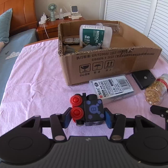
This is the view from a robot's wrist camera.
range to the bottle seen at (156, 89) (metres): 0.143
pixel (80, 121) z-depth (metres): 0.128
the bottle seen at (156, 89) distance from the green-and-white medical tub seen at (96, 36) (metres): 0.186
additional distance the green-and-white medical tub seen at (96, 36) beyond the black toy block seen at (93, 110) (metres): 0.090
